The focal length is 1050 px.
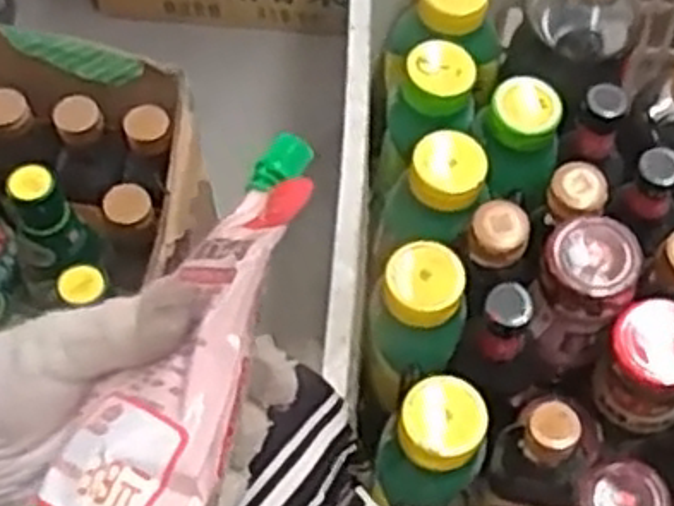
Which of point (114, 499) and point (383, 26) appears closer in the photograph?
point (114, 499)

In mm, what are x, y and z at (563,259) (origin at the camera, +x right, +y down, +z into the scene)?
(152, 5, 694)

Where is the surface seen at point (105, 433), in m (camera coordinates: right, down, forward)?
(-0.076, 0.060, 0.357)

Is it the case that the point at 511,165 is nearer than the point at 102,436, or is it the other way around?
the point at 102,436

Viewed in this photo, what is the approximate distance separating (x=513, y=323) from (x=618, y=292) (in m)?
0.076

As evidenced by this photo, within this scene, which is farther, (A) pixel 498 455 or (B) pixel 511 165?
(B) pixel 511 165

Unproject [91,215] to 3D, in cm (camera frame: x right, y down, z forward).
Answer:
(-18.3, -2.8, 80.7)

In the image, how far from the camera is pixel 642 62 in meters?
0.928

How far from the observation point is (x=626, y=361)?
2.300 ft

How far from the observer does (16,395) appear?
1.275ft

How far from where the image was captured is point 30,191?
2.368ft

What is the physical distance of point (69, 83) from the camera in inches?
30.82

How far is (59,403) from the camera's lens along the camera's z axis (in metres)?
0.393

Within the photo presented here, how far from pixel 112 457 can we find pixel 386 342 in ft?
1.405

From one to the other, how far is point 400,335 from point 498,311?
0.098 m

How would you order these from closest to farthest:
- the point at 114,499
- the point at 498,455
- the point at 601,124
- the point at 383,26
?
the point at 114,499 < the point at 498,455 < the point at 601,124 < the point at 383,26

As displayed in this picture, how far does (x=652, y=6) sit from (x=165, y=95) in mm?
413

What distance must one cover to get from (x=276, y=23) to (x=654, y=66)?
0.394 m

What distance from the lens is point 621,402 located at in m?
0.725

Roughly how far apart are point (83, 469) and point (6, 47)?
49.8cm

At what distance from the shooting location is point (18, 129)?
80.1 centimetres

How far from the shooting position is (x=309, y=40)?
44.09 inches

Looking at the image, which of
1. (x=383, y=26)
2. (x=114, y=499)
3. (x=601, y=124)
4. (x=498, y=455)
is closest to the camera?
(x=114, y=499)
